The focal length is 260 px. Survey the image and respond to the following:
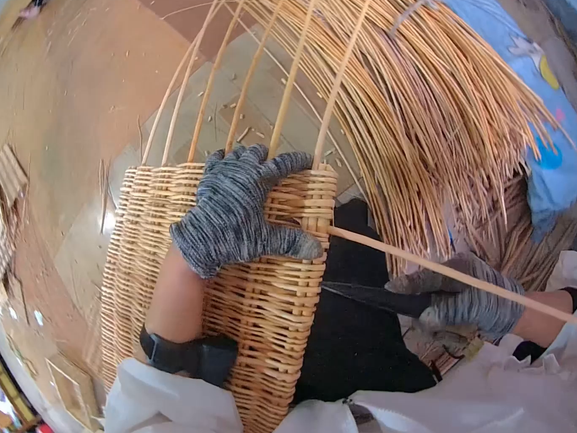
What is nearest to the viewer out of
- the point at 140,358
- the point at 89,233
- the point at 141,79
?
the point at 140,358

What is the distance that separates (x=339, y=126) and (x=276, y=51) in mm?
299

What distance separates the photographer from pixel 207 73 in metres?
0.68

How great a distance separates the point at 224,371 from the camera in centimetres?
23.9

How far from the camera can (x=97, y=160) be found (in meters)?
0.76

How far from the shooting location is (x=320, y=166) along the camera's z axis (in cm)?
23.7

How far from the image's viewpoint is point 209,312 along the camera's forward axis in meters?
0.27

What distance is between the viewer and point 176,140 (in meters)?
0.71

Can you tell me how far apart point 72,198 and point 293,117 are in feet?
3.07

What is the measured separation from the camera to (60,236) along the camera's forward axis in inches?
32.56

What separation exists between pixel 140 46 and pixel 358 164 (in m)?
0.86

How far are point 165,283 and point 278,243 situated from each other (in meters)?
0.11

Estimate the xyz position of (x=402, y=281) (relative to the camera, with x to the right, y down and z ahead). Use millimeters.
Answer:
(101, 54, 206)

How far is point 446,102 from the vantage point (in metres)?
0.55

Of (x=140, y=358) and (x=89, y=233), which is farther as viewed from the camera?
(x=89, y=233)

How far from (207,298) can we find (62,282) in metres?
1.13

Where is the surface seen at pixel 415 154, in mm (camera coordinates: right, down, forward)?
(326, -161, 595)

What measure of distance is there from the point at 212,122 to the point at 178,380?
26.47 inches

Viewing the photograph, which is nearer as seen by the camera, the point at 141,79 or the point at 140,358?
the point at 140,358

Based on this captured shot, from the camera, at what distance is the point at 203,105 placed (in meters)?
0.31

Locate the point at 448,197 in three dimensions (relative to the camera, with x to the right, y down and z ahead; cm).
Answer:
(44.4, -5.9, 61.8)

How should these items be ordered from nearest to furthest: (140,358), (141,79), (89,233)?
(140,358) < (141,79) < (89,233)
